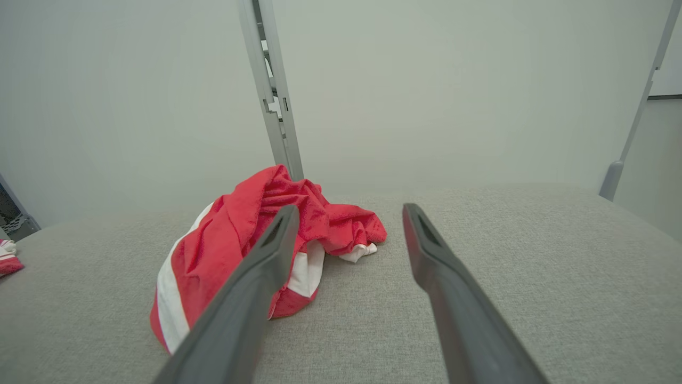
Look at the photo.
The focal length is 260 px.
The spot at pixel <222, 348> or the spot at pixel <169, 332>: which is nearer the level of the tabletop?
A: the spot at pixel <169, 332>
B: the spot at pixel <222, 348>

A

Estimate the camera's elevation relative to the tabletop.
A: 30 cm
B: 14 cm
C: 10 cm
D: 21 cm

D

